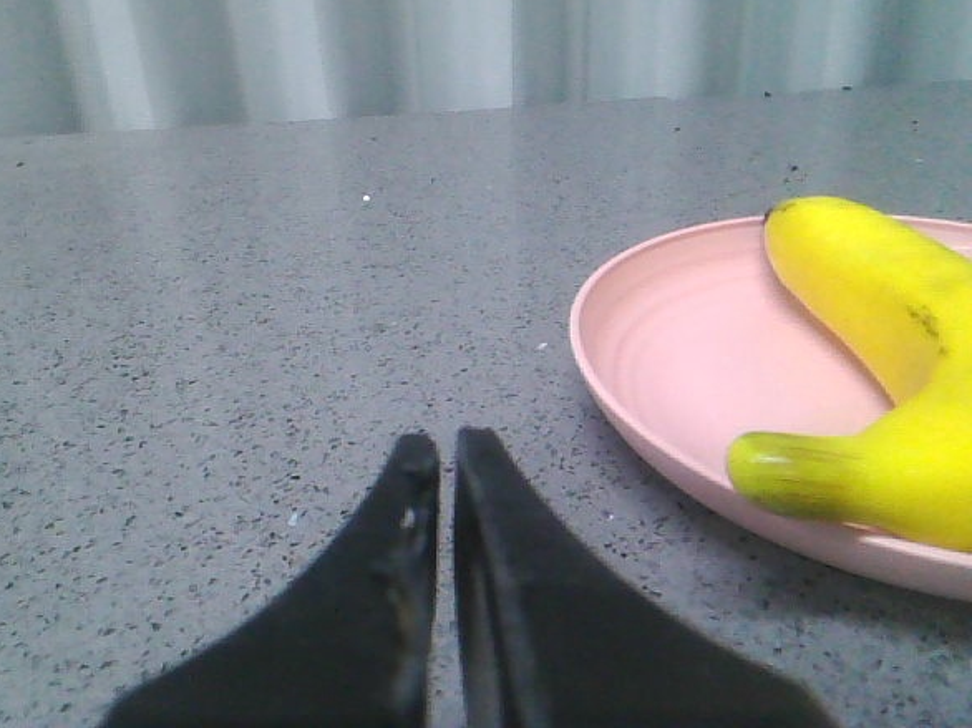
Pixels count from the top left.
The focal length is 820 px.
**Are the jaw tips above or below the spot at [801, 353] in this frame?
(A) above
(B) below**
(B) below

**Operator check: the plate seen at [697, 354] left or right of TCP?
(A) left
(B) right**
(B) right

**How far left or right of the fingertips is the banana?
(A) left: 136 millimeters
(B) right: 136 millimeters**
(B) right: 136 millimeters

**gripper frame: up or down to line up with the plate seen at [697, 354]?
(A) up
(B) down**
(B) down

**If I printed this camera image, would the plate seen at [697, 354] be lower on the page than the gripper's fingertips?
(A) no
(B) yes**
(A) no

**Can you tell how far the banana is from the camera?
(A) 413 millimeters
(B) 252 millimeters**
(B) 252 millimeters

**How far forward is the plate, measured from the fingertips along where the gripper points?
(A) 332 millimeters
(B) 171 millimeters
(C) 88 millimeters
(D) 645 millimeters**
(B) 171 millimeters

